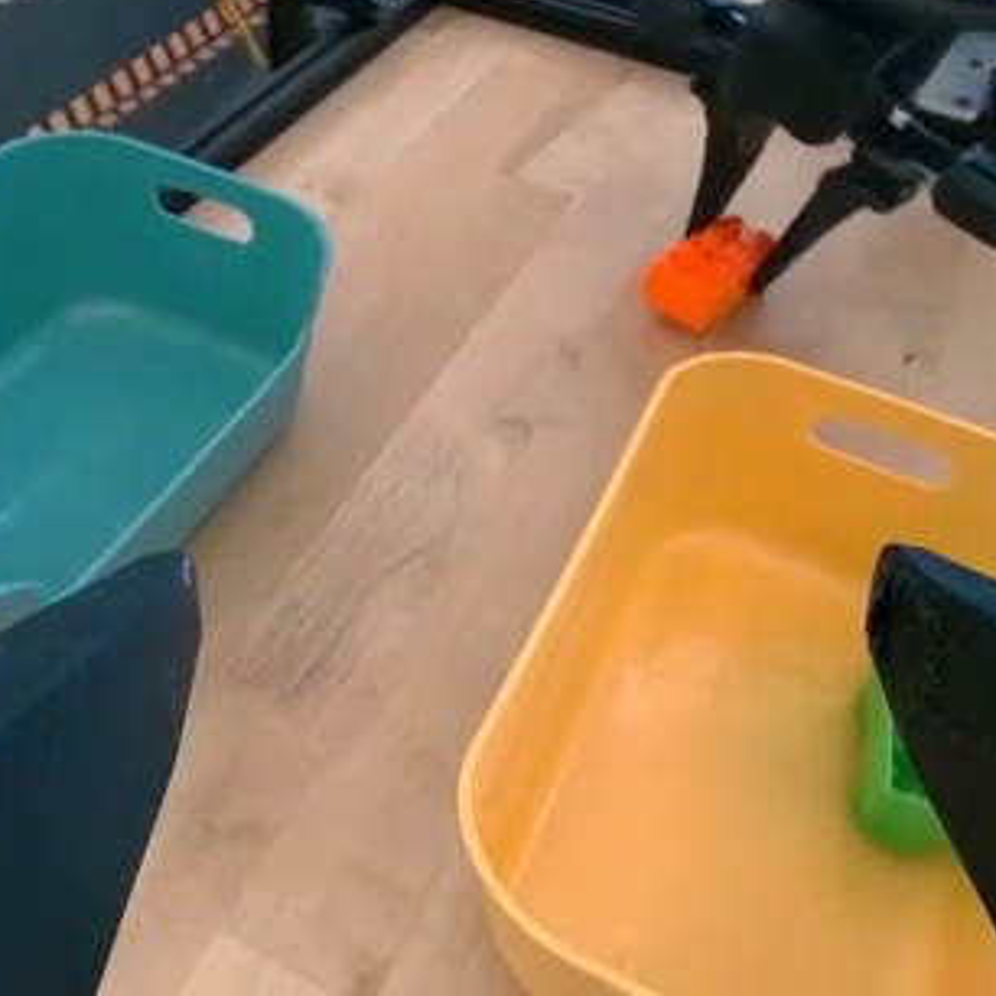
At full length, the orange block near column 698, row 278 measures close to 2.4 in.
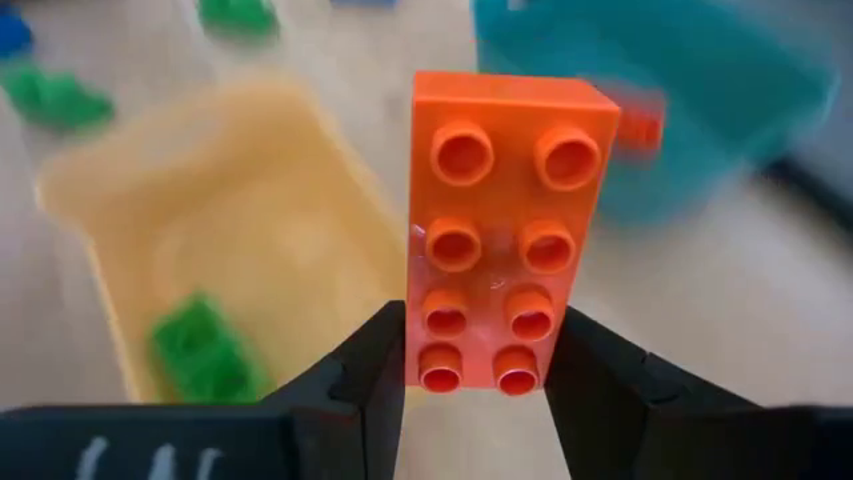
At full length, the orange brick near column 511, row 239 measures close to 2.5 in.
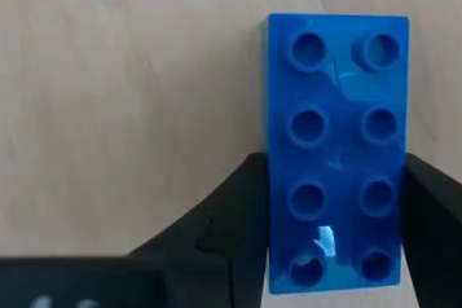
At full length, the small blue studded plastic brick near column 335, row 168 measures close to 2.5 in.
